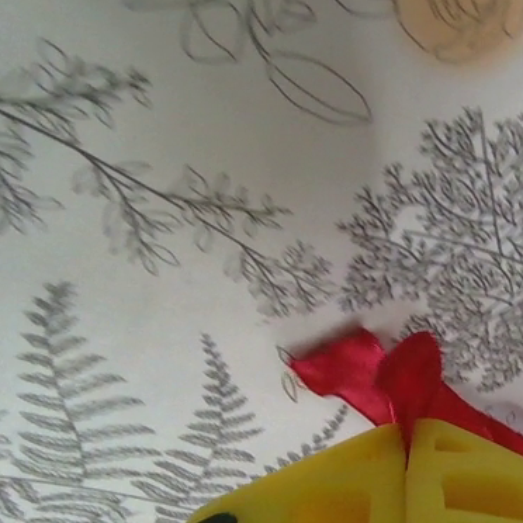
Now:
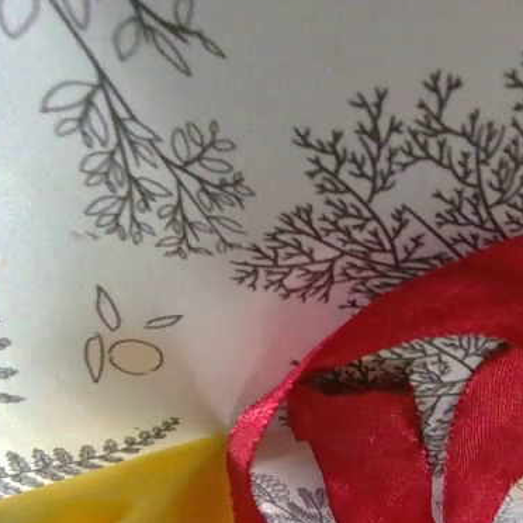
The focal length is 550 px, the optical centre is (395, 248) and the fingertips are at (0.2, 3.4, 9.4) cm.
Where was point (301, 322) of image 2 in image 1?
[385, 315]
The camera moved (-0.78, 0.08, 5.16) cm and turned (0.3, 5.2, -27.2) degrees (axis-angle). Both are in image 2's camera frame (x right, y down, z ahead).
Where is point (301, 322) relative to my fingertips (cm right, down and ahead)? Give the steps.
Same point in image 1: (385, 315)
Lens distortion: small
With the camera's turn undone = (385, 315) rotated by (-0.3, -5.2, 27.2) degrees = (306, 295)
Shift in y = 295 − 322 = -27 px
Pixels from centre = 295 − 248 = 47 px
Depth = (focal length × move down − pixels from centre × move ahead) / shift = (550 × 0.08 − 47 × 5.16) / (-27) = (44 − 242.52) / (-27) = -198.52 / (-27) = 7.4 cm
Right of the camera = (x − centre x) × depth / focal length = (301 − 395) × 7.4 / 550 = -1.3 cm
Down from the camera = (y − centre y) × depth / focal length = (322 − 248) × 7.4 / 550 = 1.0 cm
From the fingertips = (right, down, depth) − fingertips = (-1.3, 1.0, 7.4) − (0.2, 3.4, 9.4) = (-1.5, -2.4, -2.0) cm
Between the fingers? no
